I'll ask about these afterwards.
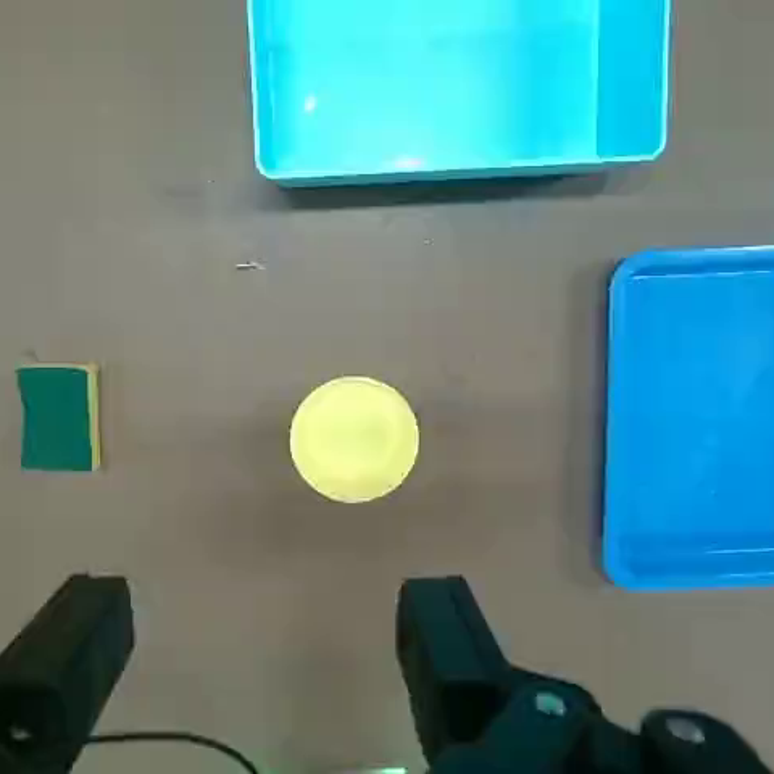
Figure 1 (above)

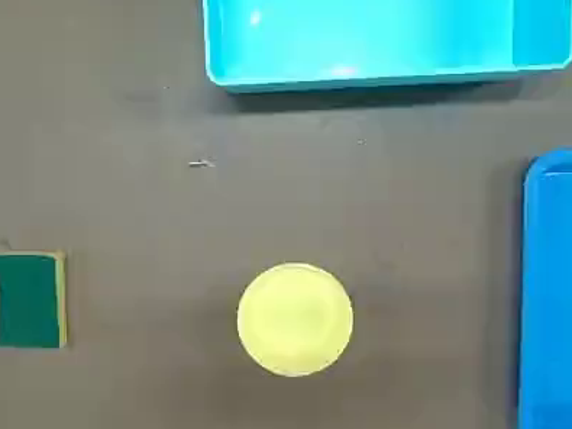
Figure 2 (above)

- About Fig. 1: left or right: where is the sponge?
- left
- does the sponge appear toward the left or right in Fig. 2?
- left
